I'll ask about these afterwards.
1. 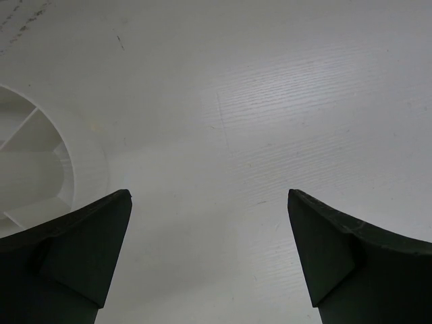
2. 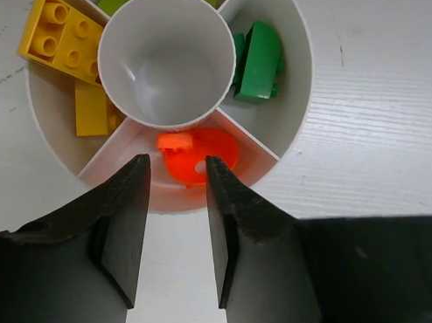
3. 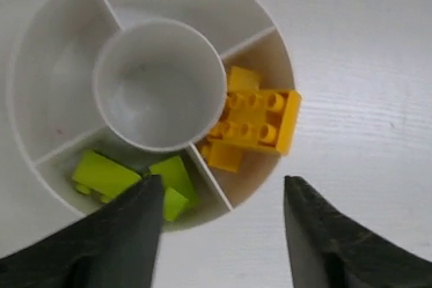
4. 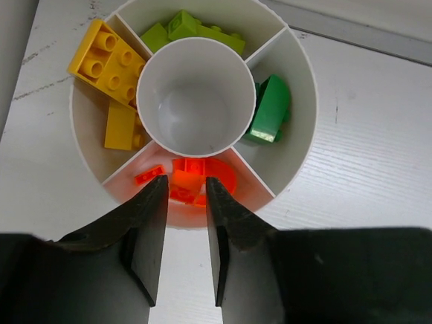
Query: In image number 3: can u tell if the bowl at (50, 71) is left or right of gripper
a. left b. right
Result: a.
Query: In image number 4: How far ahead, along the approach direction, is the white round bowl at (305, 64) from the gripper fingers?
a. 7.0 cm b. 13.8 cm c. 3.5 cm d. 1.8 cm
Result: a.
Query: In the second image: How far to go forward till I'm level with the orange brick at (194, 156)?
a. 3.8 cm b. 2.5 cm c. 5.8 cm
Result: a.
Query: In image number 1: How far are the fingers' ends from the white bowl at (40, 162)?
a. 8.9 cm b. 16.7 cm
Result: b.
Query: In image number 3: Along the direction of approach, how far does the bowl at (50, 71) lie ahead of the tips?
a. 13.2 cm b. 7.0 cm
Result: a.
